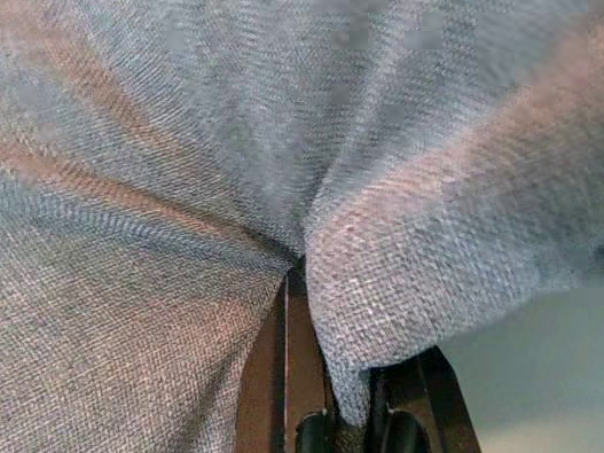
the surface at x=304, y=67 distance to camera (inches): 3
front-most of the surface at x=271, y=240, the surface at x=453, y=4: surface at x=453, y=4
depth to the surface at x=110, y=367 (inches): 3
